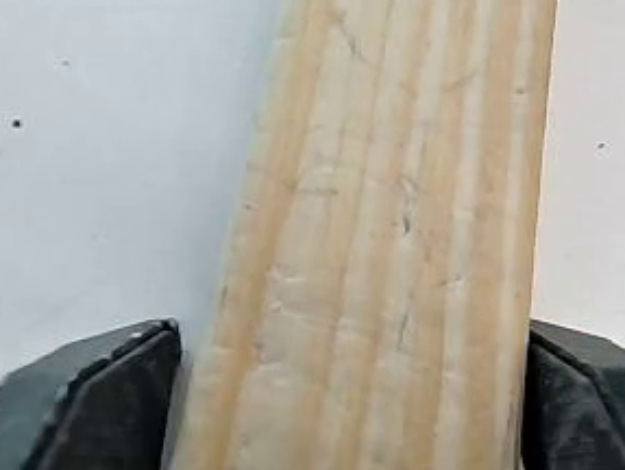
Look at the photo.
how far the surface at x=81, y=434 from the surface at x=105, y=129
6.1 centimetres
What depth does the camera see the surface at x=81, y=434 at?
The depth is 6.7 centimetres.
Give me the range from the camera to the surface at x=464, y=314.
Its depth is about 8.3 centimetres.
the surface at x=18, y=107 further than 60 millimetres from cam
yes
